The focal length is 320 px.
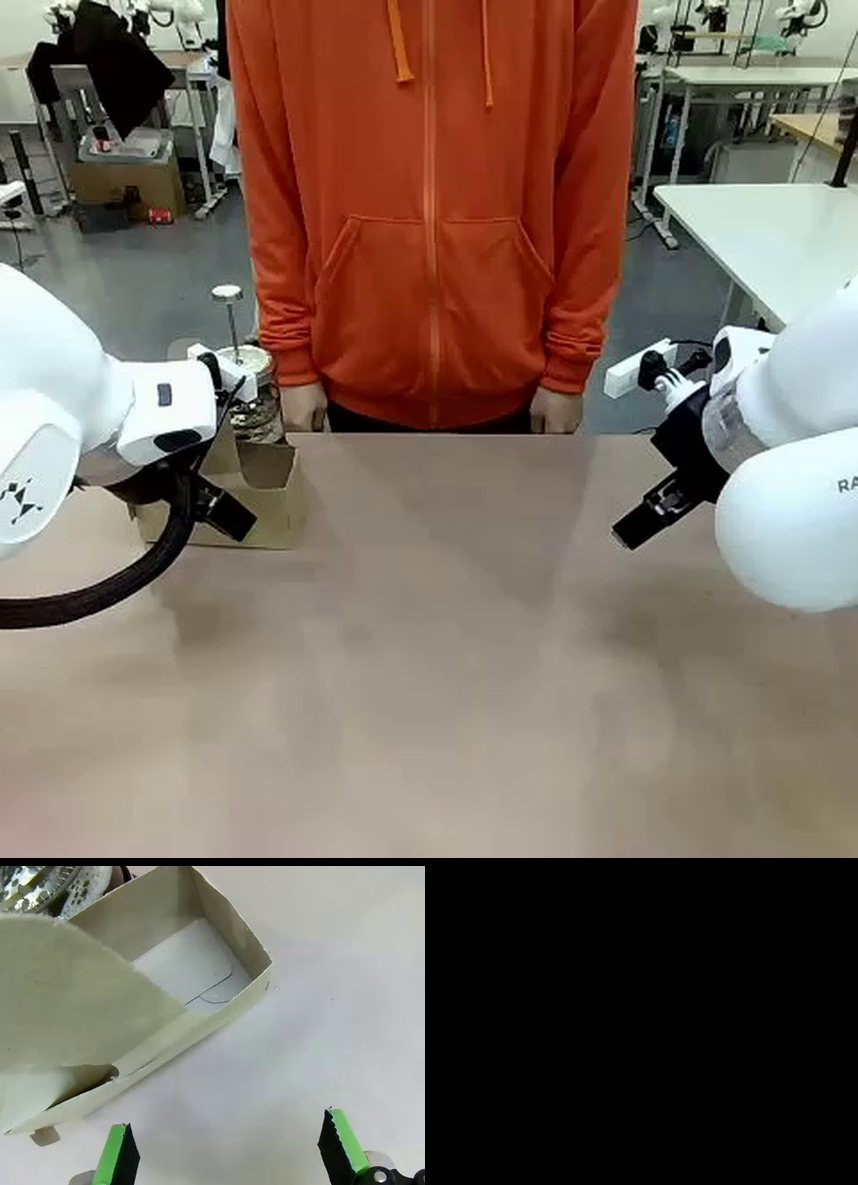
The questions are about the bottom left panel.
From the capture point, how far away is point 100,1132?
245 millimetres

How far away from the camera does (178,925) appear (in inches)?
9.74

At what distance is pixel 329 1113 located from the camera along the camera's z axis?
0.12 meters

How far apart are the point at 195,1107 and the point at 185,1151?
3.5 centimetres

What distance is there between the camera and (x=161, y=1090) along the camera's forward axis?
0.24m

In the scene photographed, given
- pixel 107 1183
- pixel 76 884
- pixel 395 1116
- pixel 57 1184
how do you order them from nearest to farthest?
pixel 107 1183, pixel 76 884, pixel 395 1116, pixel 57 1184

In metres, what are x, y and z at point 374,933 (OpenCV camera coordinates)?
(0.131, -0.076, 0.234)

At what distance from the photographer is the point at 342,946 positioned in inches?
9.31

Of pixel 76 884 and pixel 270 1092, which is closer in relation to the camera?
pixel 76 884

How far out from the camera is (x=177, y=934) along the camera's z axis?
0.837 ft

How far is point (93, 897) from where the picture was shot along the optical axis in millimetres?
192

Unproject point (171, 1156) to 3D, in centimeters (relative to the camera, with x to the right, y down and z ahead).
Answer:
(-3.2, 10.1, 23.5)

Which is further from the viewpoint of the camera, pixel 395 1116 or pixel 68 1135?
pixel 68 1135

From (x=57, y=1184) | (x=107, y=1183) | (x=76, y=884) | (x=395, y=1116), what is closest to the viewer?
(x=107, y=1183)

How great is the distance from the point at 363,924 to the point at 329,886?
0.04 metres

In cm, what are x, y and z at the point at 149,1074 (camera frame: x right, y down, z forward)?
(-4.8, 3.7, 24.3)

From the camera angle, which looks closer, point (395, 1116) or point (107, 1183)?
point (107, 1183)

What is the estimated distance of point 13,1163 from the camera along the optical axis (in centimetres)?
25.3

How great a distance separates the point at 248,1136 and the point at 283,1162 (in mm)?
34

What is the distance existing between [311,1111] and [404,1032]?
0.10 meters

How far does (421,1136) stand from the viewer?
21.0 cm

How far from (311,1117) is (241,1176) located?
0.226 ft

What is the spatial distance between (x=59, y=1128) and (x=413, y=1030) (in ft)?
1.00
